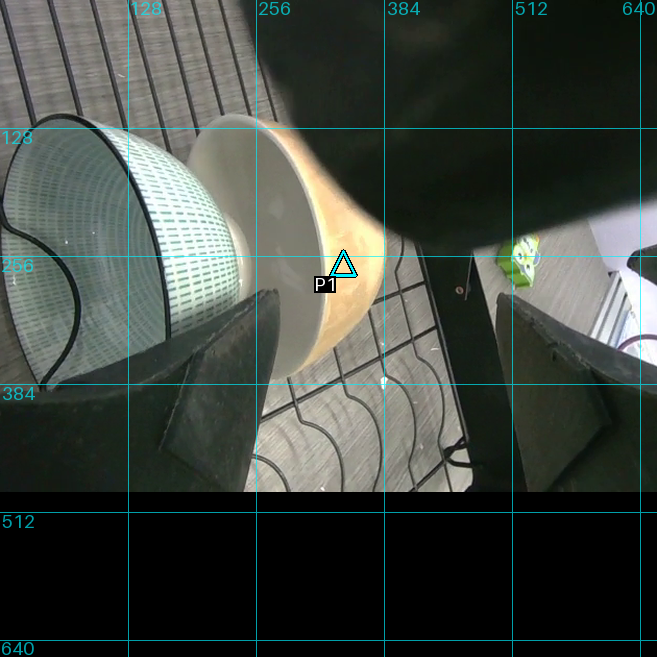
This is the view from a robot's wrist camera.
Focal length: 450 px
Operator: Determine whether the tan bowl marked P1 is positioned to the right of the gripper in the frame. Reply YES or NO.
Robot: NO
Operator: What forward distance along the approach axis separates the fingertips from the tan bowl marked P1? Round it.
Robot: 2 cm
